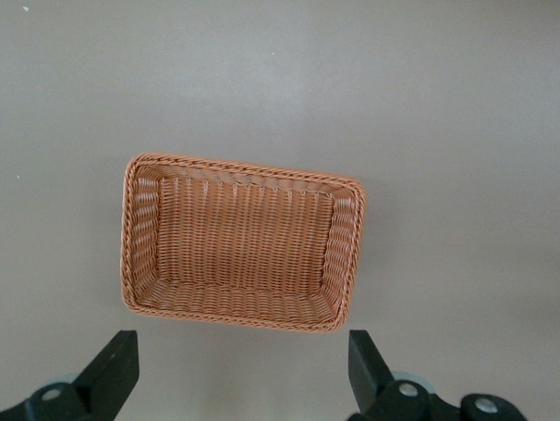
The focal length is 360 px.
Within 1.1 inches, is the end effector aimed at the brown basket at (232,242)?
(a) Yes
(b) No
Answer: b
find the forward offset of the brown basket at (232,242) from the fingertips along the gripper's axis
(a) 16.1 inches
(b) 3.9 inches
(c) 32.7 inches
(d) 8.0 inches
Answer: a
